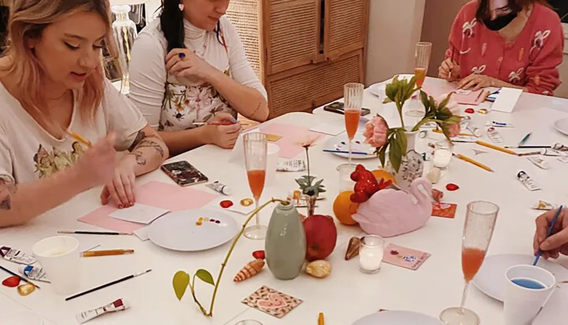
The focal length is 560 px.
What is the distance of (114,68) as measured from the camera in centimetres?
304

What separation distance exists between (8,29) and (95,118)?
13.9 inches

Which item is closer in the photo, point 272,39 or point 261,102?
point 261,102

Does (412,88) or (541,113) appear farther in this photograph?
(541,113)

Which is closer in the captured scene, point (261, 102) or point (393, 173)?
point (393, 173)

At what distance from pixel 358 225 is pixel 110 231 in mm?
614

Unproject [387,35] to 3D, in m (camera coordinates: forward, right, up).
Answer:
(4.32, 0.79, 0.97)

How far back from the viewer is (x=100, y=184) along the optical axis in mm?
1466

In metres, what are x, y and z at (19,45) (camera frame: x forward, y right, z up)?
(1.50, -0.70, 0.31)

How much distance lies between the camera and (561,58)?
2678 mm

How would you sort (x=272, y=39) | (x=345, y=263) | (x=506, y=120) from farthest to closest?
(x=272, y=39), (x=506, y=120), (x=345, y=263)

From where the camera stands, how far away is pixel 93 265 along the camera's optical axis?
124 cm

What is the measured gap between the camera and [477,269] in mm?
1081

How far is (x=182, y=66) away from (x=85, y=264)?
98cm

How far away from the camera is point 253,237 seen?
4.46 feet

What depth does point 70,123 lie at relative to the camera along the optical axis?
167 cm

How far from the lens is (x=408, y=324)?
3.43ft

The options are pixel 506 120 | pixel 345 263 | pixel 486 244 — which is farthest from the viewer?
pixel 506 120

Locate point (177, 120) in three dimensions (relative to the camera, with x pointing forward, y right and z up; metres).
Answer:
(2.14, -0.40, 0.16)

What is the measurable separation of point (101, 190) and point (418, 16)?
10.5ft

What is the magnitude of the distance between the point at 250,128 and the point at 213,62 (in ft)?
0.99

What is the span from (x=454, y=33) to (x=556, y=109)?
0.75 meters

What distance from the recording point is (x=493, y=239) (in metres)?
1.37
